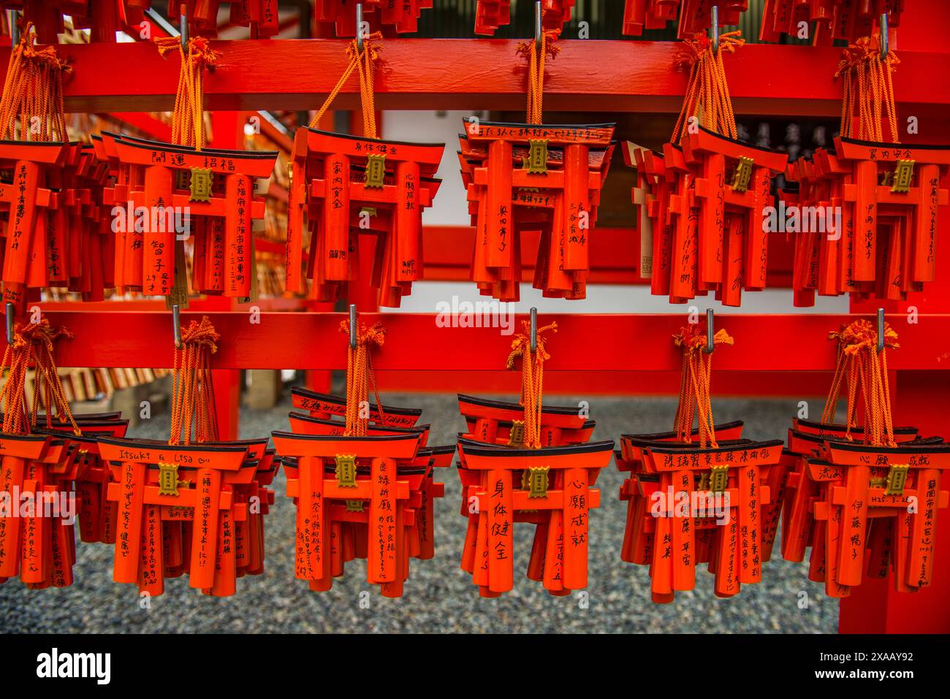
What's the distance from my viewpoint to the orange braided cord @ (x=865, y=381)?
About 24.9 in from the camera.
Give me the longest visible dimension of the wooden torii leg @ (x=295, y=225).
Somewhere around 5.1 in.
